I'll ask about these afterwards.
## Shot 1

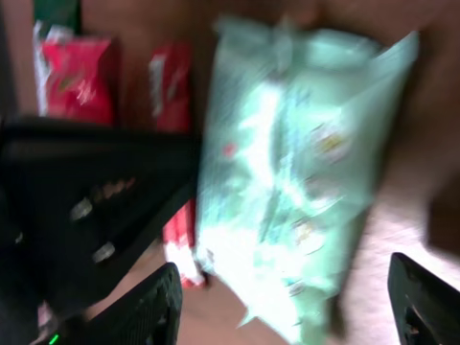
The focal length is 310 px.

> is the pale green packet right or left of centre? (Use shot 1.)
right
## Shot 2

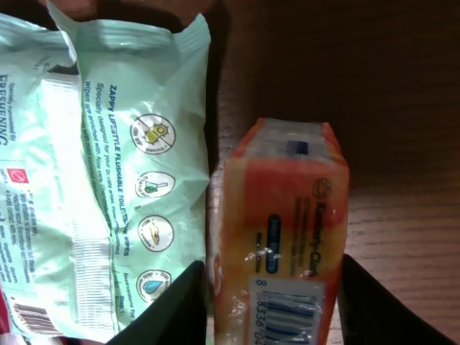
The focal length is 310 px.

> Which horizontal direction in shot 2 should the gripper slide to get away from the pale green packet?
right
